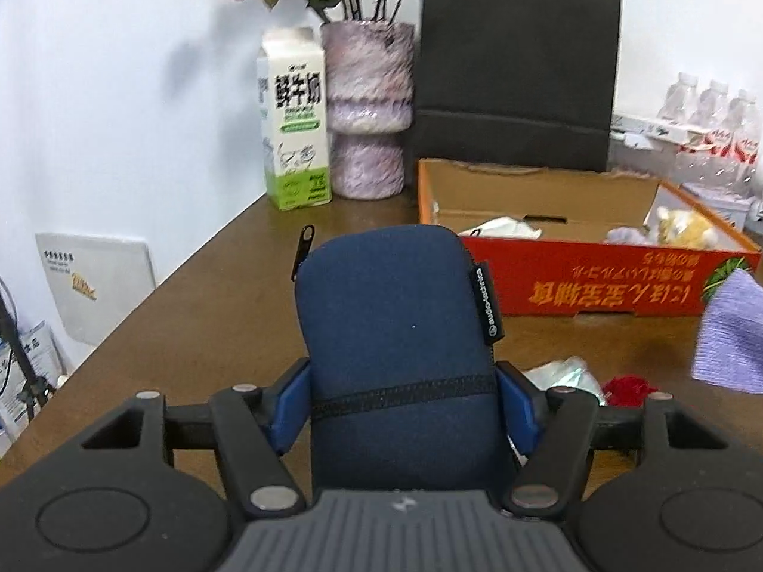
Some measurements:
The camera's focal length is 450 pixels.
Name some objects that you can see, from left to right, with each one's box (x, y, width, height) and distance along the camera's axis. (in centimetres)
- milk carton: [257, 27, 74, 183]; 49.6 cm
- pink marbled vase: [322, 21, 92, 178]; 52.7 cm
- red cardboard box: [418, 159, 343, 157]; 33.5 cm
- plush toy: [656, 206, 62, 44]; 33.9 cm
- clear plastic bottle: [657, 72, 41, 52]; 55.2 cm
- clear plastic bottle: [675, 80, 53, 104]; 57.2 cm
- clear plastic bottle: [729, 94, 33, 100]; 54.6 cm

